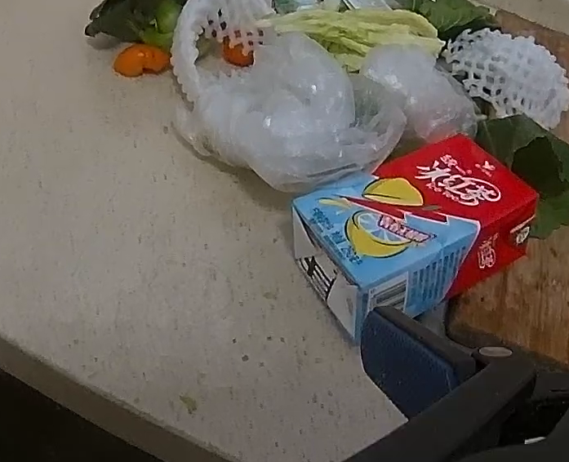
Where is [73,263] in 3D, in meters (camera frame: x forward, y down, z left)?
(0.286, 0.017, 0.103)

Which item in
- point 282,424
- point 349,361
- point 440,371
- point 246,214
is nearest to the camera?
point 440,371

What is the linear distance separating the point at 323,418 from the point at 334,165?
113 mm

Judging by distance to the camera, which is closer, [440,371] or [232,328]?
[440,371]

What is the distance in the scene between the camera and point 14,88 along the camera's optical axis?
0.374 m

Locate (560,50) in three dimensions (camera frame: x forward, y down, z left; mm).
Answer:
(510, -157, -265)

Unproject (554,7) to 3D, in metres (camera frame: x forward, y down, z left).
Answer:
(0.588, -0.229, -0.307)

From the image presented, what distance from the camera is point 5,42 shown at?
41.3cm

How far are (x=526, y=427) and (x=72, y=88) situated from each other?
37.0 centimetres

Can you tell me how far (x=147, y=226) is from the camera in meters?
0.311

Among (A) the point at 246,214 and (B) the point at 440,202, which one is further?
(A) the point at 246,214

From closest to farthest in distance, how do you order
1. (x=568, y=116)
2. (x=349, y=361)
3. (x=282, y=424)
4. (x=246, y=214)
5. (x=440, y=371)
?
(x=440, y=371)
(x=282, y=424)
(x=349, y=361)
(x=246, y=214)
(x=568, y=116)

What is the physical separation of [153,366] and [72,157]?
14.8 centimetres

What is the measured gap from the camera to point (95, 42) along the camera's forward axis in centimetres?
43.1

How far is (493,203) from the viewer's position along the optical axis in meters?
0.276

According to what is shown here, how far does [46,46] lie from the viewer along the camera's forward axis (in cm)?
41.8

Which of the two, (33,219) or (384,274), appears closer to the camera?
(384,274)

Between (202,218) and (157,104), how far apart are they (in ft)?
0.349

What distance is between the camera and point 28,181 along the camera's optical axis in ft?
1.044

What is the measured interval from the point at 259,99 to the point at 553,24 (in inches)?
17.73

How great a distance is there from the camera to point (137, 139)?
1.179ft

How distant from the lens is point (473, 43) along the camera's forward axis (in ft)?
1.317

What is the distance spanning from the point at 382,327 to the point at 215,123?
0.732ft
